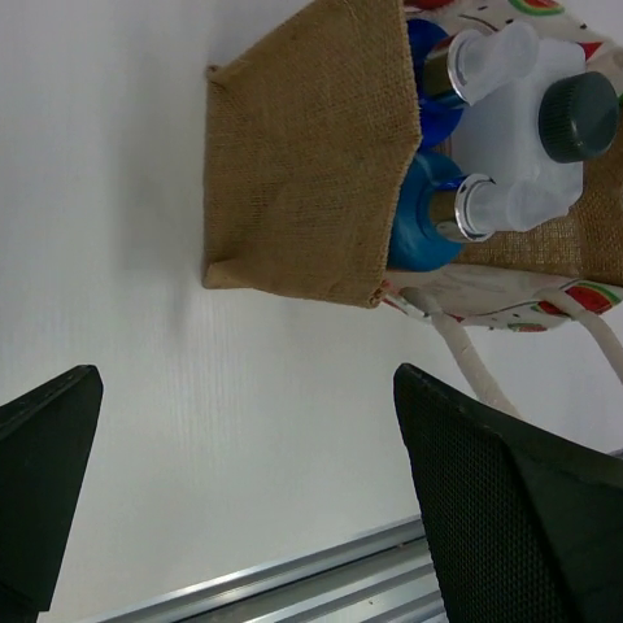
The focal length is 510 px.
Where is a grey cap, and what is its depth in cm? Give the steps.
Location: (579, 107)
Edge pixels: (570, 77), (588, 158)
Size in the image = sqrt((588 - 570)**2 + (158 - 77)**2) = 83 px
Actual size ~ 3.4 cm
Distance = focal length * actual size / size in the image = 510 * 3.4 / 83 = 20.9 cm
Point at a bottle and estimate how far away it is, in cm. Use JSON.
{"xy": [458, 68], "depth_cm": 19.3}
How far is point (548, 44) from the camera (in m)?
0.211
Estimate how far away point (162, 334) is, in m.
0.321
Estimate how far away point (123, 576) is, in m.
0.326
